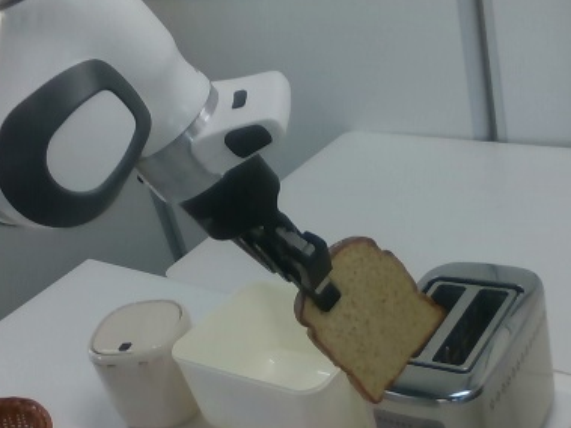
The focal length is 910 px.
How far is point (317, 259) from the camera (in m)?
0.73
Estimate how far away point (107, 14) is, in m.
0.60
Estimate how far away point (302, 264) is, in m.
0.72
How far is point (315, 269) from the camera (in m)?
0.74
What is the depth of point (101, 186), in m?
0.59
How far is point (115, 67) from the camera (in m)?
0.61
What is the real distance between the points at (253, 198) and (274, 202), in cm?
2.1
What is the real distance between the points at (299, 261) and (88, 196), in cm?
18.8
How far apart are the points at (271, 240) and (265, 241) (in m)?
0.02
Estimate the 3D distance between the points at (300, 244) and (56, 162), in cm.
21.6
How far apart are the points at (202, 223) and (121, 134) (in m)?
0.13
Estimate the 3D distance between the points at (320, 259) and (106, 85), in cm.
23.0
